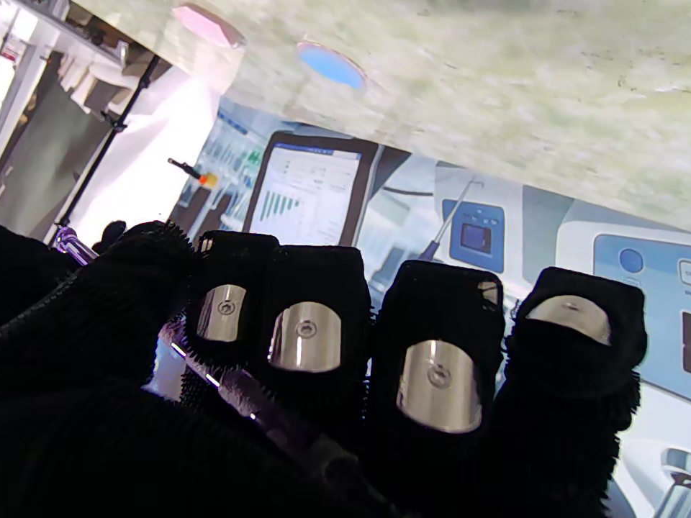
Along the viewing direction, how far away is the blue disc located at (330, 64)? Its depth is about 44.9 centimetres.
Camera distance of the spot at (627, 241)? That's 51.8 centimetres.
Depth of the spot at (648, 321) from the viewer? Estimated at 48.7 centimetres.
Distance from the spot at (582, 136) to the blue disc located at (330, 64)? I get 26.8 centimetres.
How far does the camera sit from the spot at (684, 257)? Its depth is about 48.4 centimetres.
